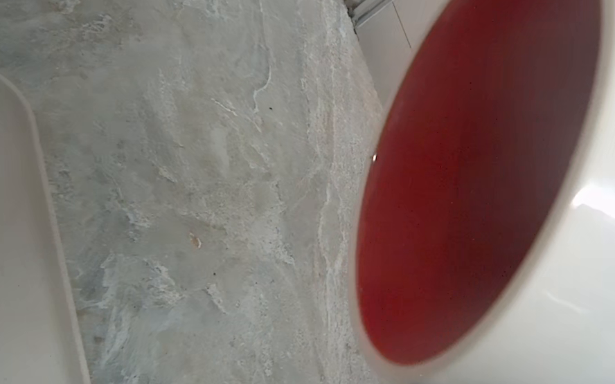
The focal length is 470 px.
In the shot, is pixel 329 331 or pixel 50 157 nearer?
pixel 50 157

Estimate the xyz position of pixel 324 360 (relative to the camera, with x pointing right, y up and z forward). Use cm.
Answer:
(1.9, -13.0, 40.8)

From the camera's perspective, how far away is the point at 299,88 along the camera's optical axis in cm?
52.1

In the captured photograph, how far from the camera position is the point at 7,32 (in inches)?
13.30

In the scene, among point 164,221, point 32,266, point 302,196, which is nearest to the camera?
point 32,266

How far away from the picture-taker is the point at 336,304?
0.44 metres

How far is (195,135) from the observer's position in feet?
1.33

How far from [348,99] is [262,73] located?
0.439 ft

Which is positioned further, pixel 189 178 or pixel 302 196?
pixel 302 196

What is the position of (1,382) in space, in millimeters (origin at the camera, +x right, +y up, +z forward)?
(-137, -82, 274)

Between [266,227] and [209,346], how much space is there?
3.96 inches

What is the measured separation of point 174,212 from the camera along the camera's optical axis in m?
0.37

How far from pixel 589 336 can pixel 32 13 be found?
385mm

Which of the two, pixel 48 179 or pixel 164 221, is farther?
pixel 164 221

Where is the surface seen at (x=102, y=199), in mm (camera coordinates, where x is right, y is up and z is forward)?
(-122, -2, 339)

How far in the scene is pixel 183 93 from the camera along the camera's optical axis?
0.41 metres

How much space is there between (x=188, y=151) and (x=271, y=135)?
0.09m

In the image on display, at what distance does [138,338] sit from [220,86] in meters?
0.21

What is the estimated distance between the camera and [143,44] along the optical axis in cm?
40.4

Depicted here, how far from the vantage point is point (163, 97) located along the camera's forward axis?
39.9 centimetres

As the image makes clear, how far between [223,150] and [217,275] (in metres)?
0.10

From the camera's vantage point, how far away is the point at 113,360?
0.31m

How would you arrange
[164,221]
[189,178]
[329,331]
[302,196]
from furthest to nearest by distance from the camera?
[302,196], [329,331], [189,178], [164,221]
